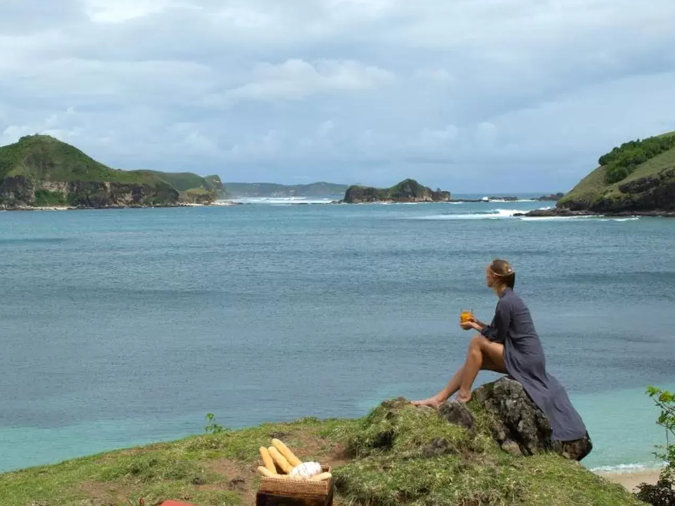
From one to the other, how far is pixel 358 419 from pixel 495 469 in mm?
3774

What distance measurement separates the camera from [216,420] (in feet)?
72.3

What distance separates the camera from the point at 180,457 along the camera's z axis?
42.6 ft

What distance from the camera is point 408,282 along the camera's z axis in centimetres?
5918

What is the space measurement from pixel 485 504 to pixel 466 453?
4.04ft

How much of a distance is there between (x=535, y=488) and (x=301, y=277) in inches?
2061

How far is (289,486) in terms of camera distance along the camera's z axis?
30.2 feet

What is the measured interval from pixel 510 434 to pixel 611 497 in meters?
1.82

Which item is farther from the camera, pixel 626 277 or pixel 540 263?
pixel 540 263

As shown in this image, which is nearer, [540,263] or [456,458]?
[456,458]

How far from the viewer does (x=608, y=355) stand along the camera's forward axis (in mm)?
31249

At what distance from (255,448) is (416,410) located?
255 cm

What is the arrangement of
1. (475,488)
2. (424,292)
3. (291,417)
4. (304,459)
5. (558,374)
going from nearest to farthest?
(475,488), (304,459), (291,417), (558,374), (424,292)

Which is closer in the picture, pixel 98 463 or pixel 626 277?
pixel 98 463

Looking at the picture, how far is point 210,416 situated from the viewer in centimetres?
1545

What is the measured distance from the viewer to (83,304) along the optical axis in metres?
47.6

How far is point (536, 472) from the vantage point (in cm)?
1150

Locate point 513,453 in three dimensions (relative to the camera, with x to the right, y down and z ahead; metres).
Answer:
(2.36, 2.69, 12.12)

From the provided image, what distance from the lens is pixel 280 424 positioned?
604 inches

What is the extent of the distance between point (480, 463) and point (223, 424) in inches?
429

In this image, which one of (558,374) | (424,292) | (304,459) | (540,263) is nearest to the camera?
(304,459)

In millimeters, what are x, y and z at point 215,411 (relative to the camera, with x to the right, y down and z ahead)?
(-3063, 3997, 22784)

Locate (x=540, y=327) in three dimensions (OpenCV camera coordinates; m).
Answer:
(8.62, 3.17, 38.76)
